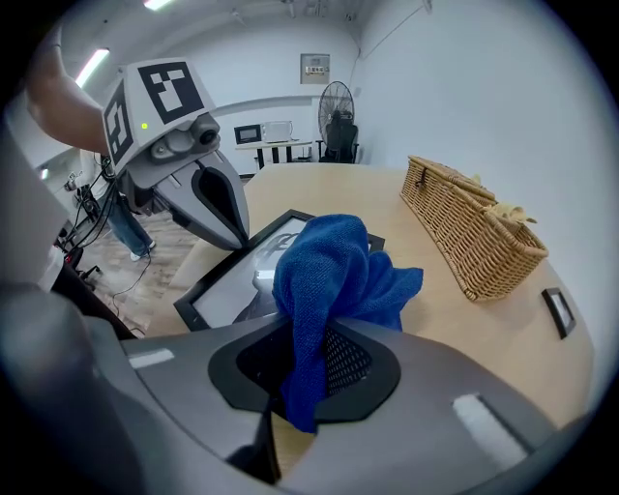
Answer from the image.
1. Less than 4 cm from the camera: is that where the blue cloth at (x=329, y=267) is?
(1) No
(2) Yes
1
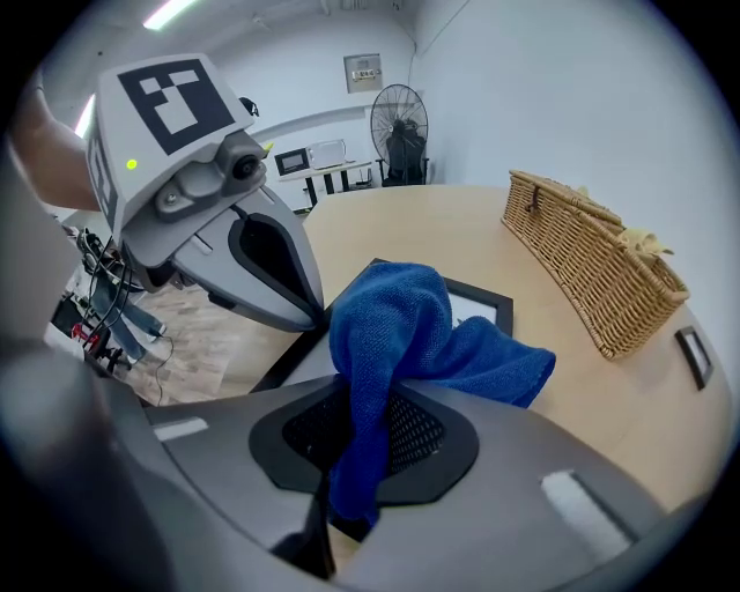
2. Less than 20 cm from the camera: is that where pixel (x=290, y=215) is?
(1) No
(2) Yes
2
